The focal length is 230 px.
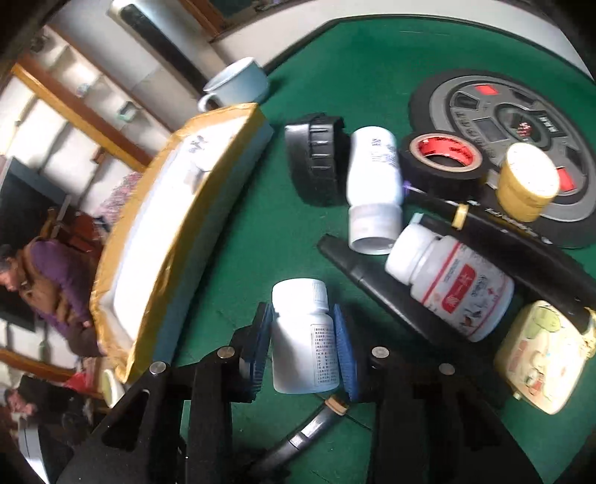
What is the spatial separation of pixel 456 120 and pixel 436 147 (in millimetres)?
57

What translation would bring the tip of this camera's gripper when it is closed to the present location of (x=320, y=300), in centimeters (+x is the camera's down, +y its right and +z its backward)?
(-1.5, 0.8, 2.9)

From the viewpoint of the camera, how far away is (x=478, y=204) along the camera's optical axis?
86mm

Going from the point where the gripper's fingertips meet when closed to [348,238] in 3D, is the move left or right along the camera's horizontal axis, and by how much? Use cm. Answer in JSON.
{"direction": "right", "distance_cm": 2.6}

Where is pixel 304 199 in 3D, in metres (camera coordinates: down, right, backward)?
(-0.032, 0.003, -0.137)

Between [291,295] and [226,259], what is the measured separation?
0.253 ft

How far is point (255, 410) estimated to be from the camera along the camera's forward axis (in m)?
0.107

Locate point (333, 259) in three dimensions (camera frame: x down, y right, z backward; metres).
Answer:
(0.004, 0.017, -0.115)

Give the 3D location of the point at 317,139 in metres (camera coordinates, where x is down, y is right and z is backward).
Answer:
(-0.053, 0.008, -0.098)

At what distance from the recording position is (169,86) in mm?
1250

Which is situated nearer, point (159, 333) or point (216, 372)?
point (216, 372)

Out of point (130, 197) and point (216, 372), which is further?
point (130, 197)

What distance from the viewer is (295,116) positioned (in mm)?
194

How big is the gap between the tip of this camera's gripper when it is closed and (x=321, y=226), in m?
0.053

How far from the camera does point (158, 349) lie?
0.440 ft

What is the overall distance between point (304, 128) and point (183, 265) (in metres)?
0.114

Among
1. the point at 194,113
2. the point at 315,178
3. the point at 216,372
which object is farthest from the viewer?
the point at 194,113

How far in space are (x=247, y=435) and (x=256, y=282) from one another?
98mm

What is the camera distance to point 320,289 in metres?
0.102

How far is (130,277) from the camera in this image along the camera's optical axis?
0.677 ft

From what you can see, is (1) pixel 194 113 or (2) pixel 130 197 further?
(1) pixel 194 113

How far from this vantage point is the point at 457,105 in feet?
0.393

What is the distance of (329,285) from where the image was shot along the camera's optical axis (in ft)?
0.389

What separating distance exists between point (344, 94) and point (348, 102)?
1.7cm

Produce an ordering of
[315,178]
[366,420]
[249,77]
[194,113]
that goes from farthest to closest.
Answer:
[194,113] > [249,77] > [315,178] > [366,420]

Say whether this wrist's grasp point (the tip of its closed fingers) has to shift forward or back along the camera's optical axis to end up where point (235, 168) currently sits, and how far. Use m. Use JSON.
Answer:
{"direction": "forward", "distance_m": 0.035}

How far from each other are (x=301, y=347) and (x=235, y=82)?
11.57 inches
